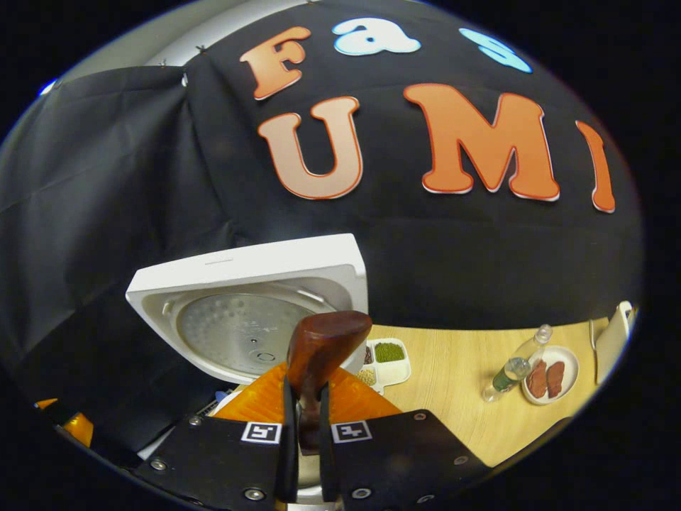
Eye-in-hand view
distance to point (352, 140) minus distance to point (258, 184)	-17.5 cm
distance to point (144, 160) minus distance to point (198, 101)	-7.2 cm
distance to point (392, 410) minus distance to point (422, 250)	-49.7 cm
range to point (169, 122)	51.1 cm
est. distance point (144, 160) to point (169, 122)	20.6 cm
